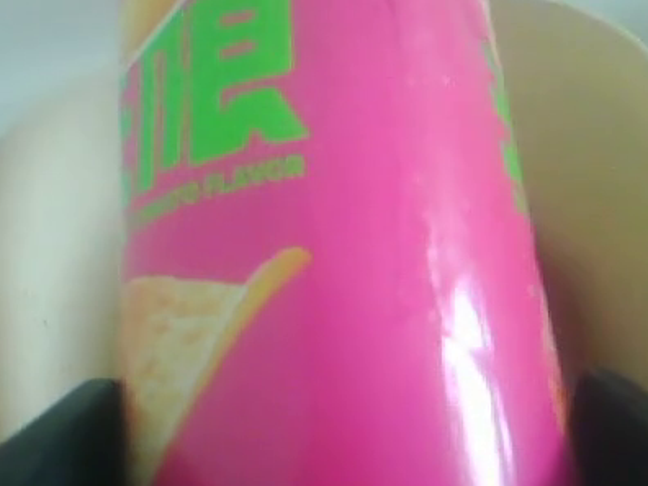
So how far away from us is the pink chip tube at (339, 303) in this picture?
3.5 inches

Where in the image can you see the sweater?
I can't tell, because I don't see any sweater.

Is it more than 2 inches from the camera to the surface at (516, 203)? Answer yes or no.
yes

